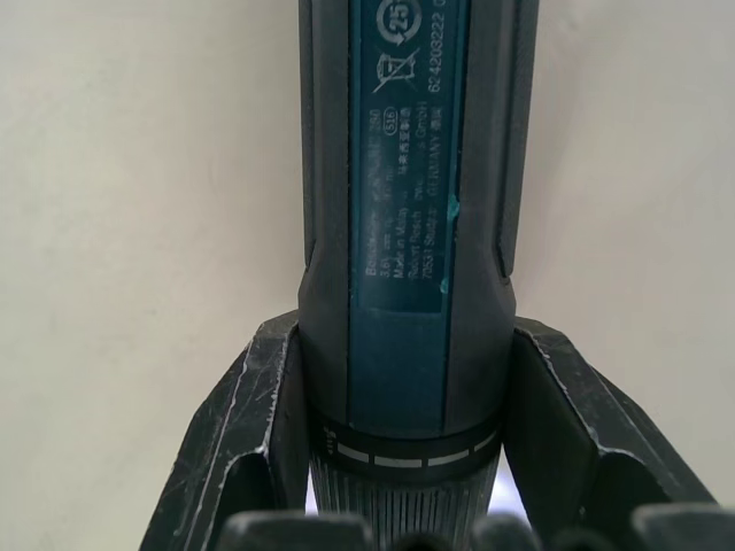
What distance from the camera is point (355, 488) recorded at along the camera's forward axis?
8.0 cm

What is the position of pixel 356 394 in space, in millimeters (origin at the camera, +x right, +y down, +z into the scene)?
(-2, 19, 74)

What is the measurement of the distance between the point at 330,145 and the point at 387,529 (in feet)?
0.213

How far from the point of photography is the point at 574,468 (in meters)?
0.062

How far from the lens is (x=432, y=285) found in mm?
66

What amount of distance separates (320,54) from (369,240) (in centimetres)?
2.7

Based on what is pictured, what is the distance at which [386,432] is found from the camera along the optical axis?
0.246ft

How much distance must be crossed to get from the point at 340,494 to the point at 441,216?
54 millimetres

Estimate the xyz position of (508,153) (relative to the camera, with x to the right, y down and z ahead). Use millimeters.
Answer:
(21, -18, 67)

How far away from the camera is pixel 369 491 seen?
7.8cm

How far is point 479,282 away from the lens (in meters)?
0.068

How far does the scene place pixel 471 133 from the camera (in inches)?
2.48

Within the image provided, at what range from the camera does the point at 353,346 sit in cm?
7.0

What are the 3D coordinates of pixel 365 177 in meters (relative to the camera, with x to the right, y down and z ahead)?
(0.000, -0.013, 0.062)

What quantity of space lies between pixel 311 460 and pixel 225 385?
2.9 cm

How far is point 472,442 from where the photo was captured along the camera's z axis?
78 millimetres
